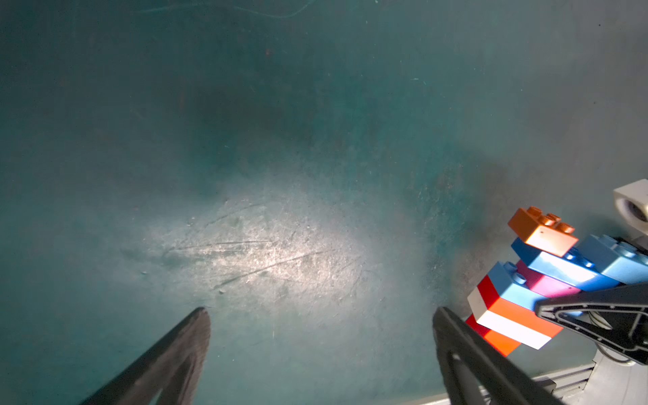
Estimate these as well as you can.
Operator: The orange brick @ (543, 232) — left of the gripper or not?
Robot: No.
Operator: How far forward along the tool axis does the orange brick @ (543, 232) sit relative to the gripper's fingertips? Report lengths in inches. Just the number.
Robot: 3.2
